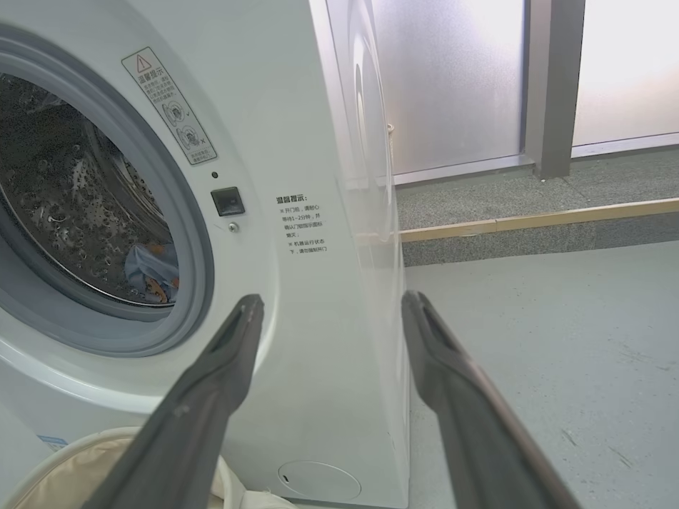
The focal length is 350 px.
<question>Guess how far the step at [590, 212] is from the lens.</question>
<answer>88.4cm</answer>
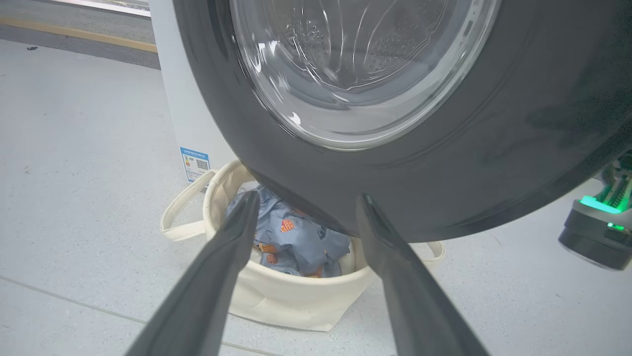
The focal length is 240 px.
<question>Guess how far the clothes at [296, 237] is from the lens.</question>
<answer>36.4cm</answer>
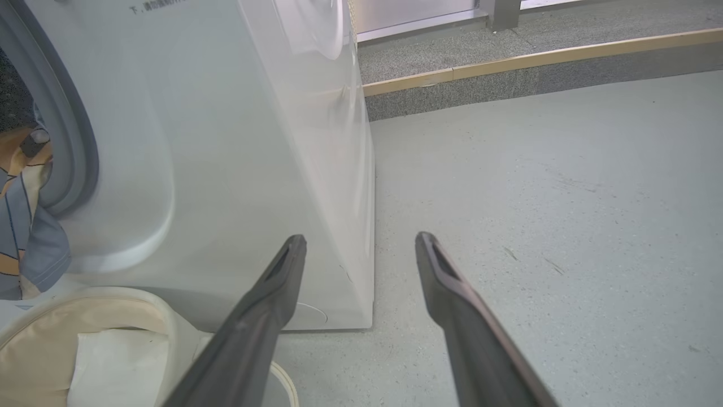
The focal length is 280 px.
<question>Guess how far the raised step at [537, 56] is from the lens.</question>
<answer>74.6cm</answer>
